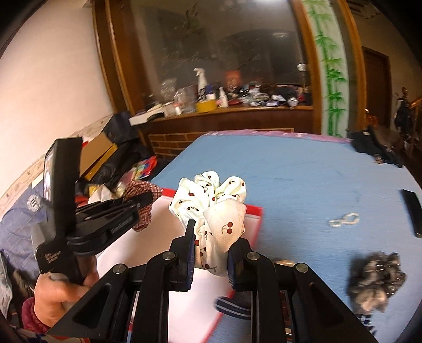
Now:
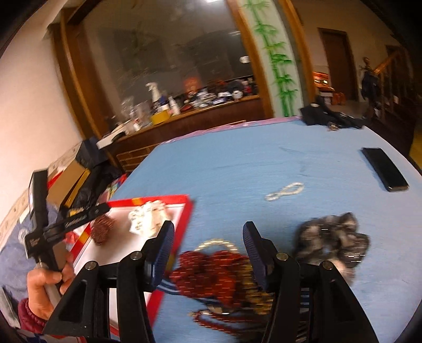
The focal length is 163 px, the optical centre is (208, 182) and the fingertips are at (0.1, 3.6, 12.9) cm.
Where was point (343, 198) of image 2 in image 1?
[386, 236]
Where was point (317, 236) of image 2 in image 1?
[375, 270]
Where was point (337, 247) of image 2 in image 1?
[383, 280]
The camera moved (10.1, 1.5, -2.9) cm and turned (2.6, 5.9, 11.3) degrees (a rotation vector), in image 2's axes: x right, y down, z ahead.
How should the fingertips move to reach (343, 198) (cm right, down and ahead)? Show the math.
Same point in image 1: (386, 236)
Lens distortion: too large to triangulate
Depth by eye ≈ 20.5 cm
Right of the camera ≈ 23.1 cm
Down from the camera ≈ 2.7 cm
From the fingertips = (right, down, depth) − fingertips = (23.1, 2.7, 20.5) − (0.1, 3.6, 12.9) = (23.0, -0.9, 7.6) cm
Between the fingers? no
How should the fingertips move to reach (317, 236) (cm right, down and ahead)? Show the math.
Same point in image 1: (375, 270)
Lens distortion: too large to triangulate
Depth by eye ≈ 13.9 cm
Right of the camera ≈ 11.8 cm
Down from the camera ≈ 5.9 cm
From the fingertips = (right, down, depth) − fingertips = (11.8, 5.9, 13.9) − (0.1, 3.6, 12.9) = (11.7, 2.3, 1.0) cm
Between the fingers? no
